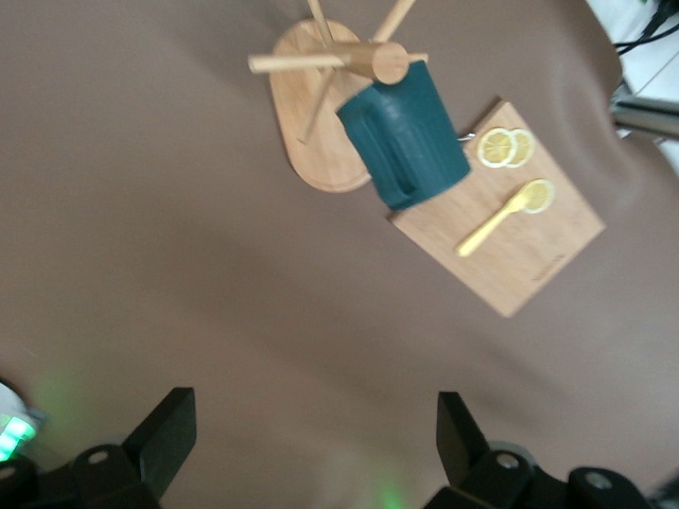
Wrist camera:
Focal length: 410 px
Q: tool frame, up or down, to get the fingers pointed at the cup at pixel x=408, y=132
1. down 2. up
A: 2
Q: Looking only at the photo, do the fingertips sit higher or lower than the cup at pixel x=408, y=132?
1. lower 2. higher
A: 1
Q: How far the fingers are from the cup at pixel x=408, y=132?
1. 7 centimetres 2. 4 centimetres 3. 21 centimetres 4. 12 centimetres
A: 3
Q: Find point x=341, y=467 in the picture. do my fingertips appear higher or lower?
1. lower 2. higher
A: 2
